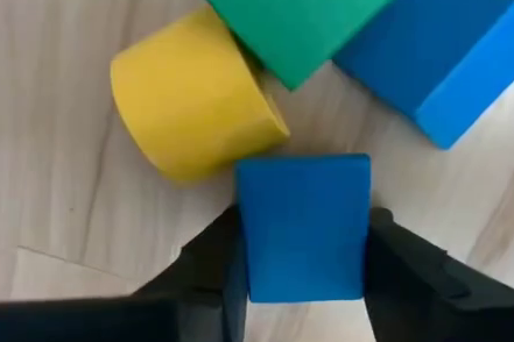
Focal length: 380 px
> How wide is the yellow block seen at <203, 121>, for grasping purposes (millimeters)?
29
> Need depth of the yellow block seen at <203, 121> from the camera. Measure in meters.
0.081
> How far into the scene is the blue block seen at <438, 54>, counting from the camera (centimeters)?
7.6
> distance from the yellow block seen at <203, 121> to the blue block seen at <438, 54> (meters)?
0.050
